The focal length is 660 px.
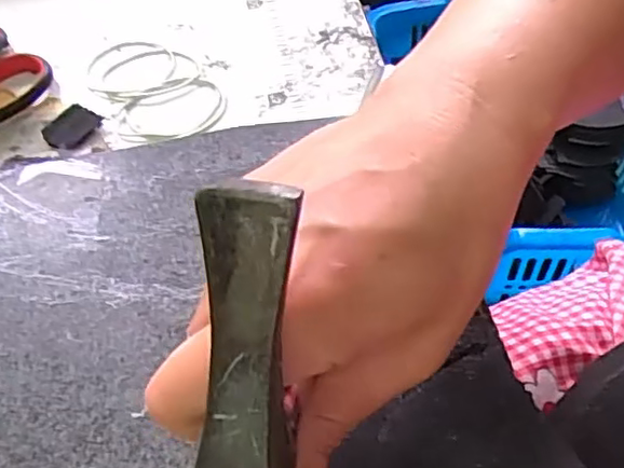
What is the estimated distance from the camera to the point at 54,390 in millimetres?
262

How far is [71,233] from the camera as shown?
1.024ft

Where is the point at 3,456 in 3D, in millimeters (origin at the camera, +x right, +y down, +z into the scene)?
(-114, 83, 247)

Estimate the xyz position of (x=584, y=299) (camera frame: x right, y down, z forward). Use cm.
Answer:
(15.9, 3.8, 38.6)

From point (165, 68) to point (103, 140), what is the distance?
6.9 cm

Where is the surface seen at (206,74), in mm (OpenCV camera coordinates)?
(-65, -98, 410)

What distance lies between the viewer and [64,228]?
0.315 m

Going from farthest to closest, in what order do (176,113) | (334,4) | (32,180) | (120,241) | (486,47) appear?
(334,4), (176,113), (32,180), (120,241), (486,47)

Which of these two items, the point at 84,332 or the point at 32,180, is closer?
the point at 84,332

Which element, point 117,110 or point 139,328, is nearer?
point 139,328

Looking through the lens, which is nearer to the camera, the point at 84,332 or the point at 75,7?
the point at 84,332

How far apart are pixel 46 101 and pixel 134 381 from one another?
21.7 cm

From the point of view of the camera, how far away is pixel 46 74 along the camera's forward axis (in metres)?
0.411

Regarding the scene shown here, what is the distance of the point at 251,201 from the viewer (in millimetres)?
133

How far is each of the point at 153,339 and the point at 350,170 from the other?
0.133 m

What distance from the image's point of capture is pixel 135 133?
1.247ft

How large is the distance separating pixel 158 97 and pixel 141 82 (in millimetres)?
19

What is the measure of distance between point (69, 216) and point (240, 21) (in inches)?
7.86

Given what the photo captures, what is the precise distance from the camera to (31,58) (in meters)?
0.412

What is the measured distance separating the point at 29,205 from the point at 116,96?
0.102m

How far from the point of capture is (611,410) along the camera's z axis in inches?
12.25

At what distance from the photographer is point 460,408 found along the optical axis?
9.70 inches

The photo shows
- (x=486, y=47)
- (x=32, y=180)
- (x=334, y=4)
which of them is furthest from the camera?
(x=334, y=4)
